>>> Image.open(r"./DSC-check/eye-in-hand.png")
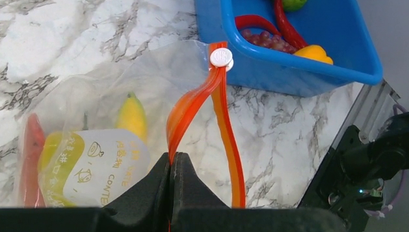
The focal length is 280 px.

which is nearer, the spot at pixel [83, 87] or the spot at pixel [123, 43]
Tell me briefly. I'd say the spot at pixel [83, 87].
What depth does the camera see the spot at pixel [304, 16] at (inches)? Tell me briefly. 24.5 inches or so.
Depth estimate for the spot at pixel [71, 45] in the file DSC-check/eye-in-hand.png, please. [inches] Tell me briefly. Estimated at 14.8 inches.
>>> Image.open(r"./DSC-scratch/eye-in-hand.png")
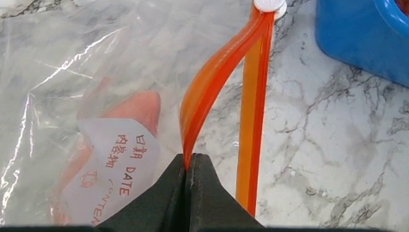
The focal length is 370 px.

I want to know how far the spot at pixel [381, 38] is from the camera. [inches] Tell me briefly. That's 14.7 inches.
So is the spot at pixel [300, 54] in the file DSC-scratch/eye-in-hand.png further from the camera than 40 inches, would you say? no
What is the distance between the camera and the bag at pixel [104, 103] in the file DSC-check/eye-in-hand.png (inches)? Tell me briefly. Its depth is about 14.7 inches.
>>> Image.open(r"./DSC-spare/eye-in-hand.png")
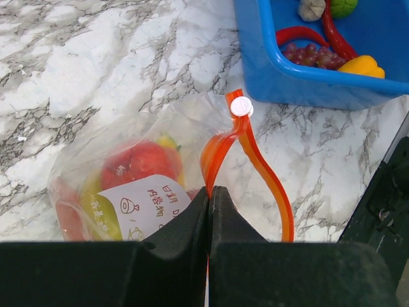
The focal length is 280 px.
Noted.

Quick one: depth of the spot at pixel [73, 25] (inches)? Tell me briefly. 15.7 inches, roughly.
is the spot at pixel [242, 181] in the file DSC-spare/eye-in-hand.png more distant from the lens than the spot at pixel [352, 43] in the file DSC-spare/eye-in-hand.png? no
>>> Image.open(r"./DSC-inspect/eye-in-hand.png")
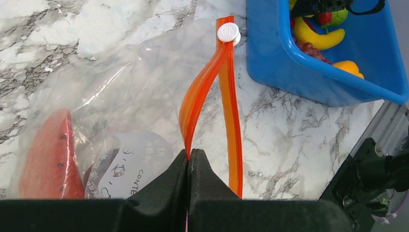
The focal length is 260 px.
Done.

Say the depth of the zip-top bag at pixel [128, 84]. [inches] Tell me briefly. I'd say 13.9 inches.
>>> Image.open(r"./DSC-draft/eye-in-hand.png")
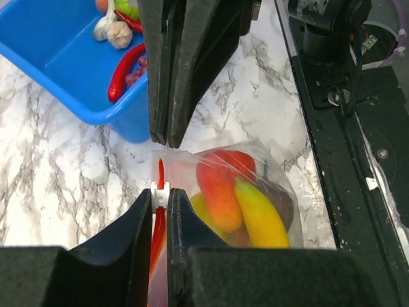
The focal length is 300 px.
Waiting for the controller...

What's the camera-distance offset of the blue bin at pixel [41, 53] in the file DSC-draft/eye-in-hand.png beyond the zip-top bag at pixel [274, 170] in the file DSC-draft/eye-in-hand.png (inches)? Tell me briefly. The gap is 7.4 inches.
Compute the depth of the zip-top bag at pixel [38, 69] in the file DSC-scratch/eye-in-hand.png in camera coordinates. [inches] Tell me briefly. Depth: 12.3 inches.
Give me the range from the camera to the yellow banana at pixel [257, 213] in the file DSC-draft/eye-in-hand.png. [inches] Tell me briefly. Roughly 10.5 inches from the viewpoint.
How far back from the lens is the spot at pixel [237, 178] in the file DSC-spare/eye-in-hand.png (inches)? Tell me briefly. It's roughly 15.7 inches from the lens.
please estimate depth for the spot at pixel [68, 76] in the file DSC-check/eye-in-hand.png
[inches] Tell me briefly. Its depth is about 14.1 inches.
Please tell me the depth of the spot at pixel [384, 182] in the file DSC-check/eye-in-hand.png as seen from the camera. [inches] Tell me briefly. Around 22.7 inches.
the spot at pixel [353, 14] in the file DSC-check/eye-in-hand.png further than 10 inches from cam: yes
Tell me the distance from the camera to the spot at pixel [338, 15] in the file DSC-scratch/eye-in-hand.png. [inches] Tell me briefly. Its depth is about 16.0 inches.
